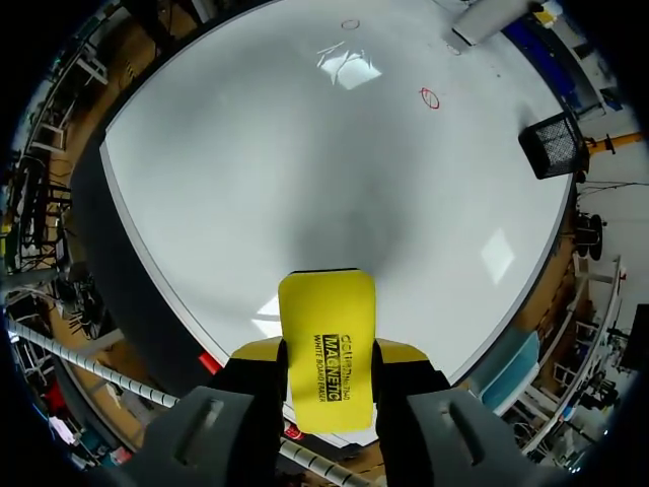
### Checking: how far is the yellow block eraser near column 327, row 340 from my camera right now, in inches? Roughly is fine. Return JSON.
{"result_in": 4}

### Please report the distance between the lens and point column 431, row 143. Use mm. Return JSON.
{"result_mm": 177}

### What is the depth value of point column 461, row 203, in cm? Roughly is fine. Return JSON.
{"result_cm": 18}

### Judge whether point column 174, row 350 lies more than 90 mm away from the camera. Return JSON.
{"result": true}

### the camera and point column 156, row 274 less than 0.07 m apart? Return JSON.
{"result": false}

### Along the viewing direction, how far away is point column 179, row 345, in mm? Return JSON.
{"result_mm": 169}

